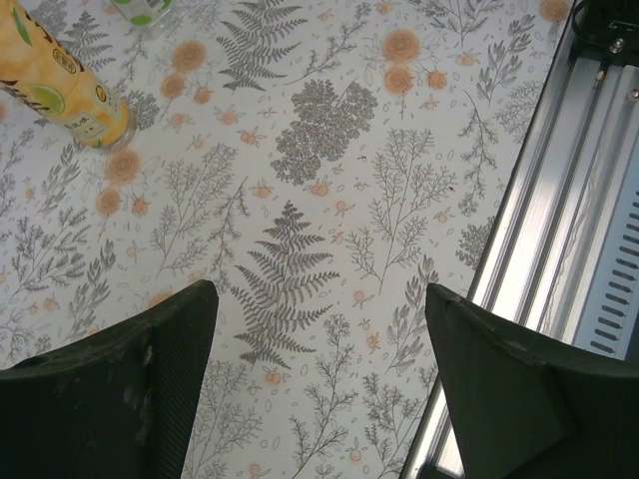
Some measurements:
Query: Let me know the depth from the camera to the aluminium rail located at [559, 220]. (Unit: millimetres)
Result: Looks like 354 mm.
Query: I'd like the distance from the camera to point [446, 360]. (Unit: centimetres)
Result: About 12.1 cm.
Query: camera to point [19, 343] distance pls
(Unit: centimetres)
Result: That's 39.5 cm.
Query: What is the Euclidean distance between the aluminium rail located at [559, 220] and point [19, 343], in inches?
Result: It comes to 21.3 in.
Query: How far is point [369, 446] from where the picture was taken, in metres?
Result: Maybe 0.333 m.
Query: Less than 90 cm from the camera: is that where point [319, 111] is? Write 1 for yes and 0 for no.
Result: 1
